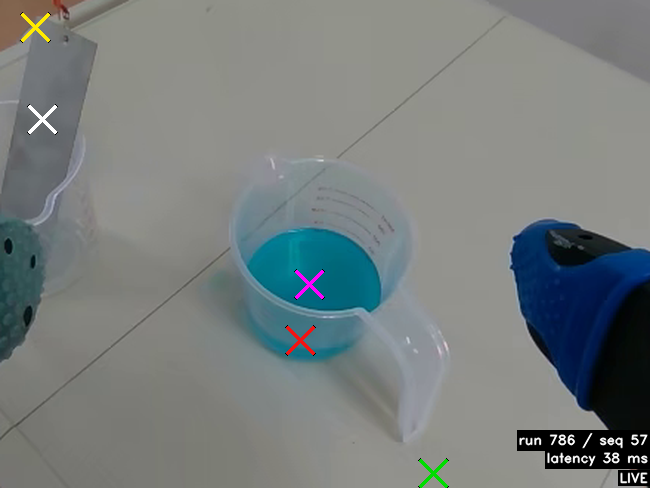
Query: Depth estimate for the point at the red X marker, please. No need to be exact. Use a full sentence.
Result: The camera is separated from the point at the red X marker by 302mm.
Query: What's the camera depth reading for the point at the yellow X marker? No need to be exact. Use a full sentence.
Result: The distance between the lens and the point at the yellow X marker is 299mm.
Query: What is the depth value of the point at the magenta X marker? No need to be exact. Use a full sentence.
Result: In camera coordinates, the point at the magenta X marker has a depth of 346mm.
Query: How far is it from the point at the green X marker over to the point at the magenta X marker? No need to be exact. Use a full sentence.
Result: The segment joining the point at the green X marker and the point at the magenta X marker has a length of 124mm.
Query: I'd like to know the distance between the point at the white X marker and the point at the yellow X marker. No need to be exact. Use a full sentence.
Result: Taking depth into account, the point at the white X marker and the point at the yellow X marker are 48mm apart.
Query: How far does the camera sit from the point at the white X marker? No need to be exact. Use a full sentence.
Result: Along the camera's viewing axis, the point at the white X marker is 314mm out.
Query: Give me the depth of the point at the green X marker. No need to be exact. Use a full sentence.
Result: Seen from the camera, the point at the green X marker lies at a depth of 307mm.
